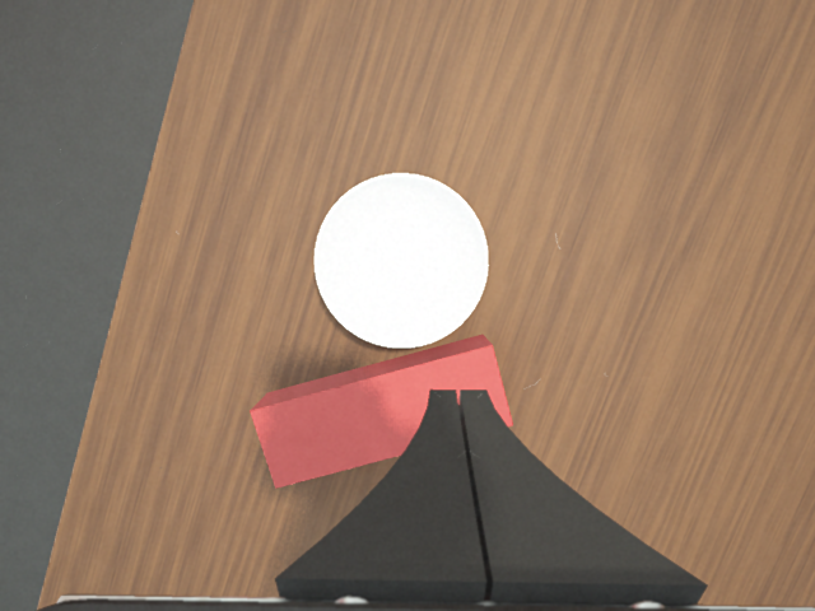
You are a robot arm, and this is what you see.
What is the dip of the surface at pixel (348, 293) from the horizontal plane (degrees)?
58
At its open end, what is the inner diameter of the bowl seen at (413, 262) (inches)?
4.1
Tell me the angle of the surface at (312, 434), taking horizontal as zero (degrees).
0
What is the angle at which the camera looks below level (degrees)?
83
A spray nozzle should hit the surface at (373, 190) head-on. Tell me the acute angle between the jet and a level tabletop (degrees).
21
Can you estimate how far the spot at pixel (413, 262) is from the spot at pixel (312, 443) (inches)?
5.5
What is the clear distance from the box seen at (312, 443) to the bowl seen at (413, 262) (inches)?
0.5
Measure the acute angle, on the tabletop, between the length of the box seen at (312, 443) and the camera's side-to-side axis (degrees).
16
